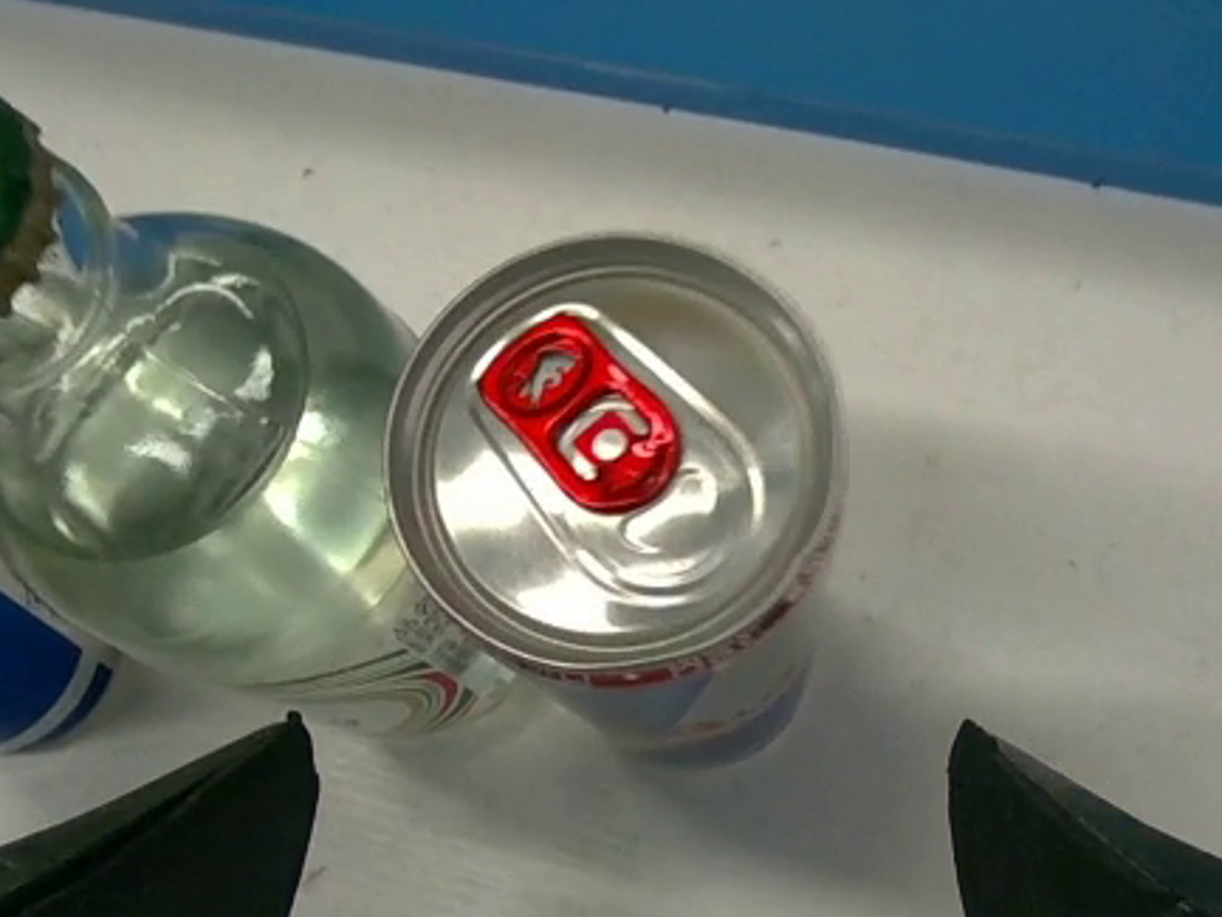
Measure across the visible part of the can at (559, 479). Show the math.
Real span ≈ 5.2 cm
Edges: (388, 445), (836, 534)
Span in the image = √((836 − 388)² + (534 − 445)²) = 457 px
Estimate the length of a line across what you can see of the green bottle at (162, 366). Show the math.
Real span ≈ 5.6 cm
Edges: (46, 599), (235, 221)
Span in the image = √((235 − 46)² + (599 − 221)²) = 423 px
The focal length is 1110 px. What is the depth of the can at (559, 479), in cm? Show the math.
Distance from the camera = focal length × real span ÷ span in the image = 1110 × 5.2 ÷ 457 = 12.6 cm
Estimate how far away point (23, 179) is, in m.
0.099
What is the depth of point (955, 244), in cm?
26.7
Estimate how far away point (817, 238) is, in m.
0.270
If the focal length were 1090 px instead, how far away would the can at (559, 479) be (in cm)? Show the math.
Distance from the camera = focal length × real span ÷ span in the image = 1090 × 5.2 ÷ 457 = 12.4 cm
